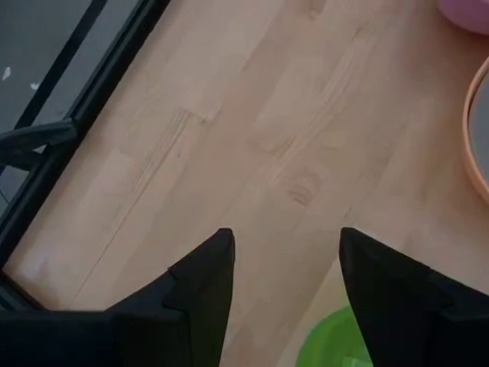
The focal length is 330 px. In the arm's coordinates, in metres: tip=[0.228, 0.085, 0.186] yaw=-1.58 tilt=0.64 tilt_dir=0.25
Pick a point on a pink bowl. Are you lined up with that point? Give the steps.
Pink bowl: at (488, 16)
Going straight down, the gripper lands at: (314, 264)
Error right in the picture: about 0.143 m
Error up in the picture: about 0.180 m
Picture right, in the arm's axes = (cos(yaw), sin(yaw)) = (cos(-1.58), sin(-1.58)) = (-0.009, -1.000)
Picture up, in the arm's axes = (-sin(yaw), cos(yaw)) = (1.000, -0.009)
Move = error right * picture right + error up * picture up = 0.143 * (-0.009, -1.000) + 0.180 * (1.000, -0.009) = (0.179, -0.145) m
Target = tip + move = (0.228, 0.085) + (0.179, -0.145) = (0.407, -0.060) m
Distance to move = sqrt(0.179^2 + (-0.145)^2) = 0.230 m
Lined up (within 0.02 m)? 0.230 >= 0.02, so no
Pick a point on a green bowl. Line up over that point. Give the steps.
Green bowl: at (334, 348)
Going straight down, the gripper lands at: (314, 264)
Error right in the picture: about 0.014 m
Error up in the picture: about -0.070 m
Picture right, in the arm's axes = (cos(yaw), sin(yaw)) = (cos(-1.58), sin(-1.58)) = (-0.009, -1.000)
Picture up, in the arm's axes = (-sin(yaw), cos(yaw)) = (1.000, -0.009)
Move = error right * picture right + error up * picture up = 0.014 * (-0.009, -1.000) + (-0.070) * (1.000, -0.009) = (-0.070, -0.013) m
Target = tip + move = (0.228, 0.085) + (-0.070, -0.013) = (0.158, 0.072) m
Distance to move = sqrt((-0.070)^2 + (-0.013)^2) = 0.071 m
Lined up before the move (within 0.02 m)? 0.071 >= 0.02, so no
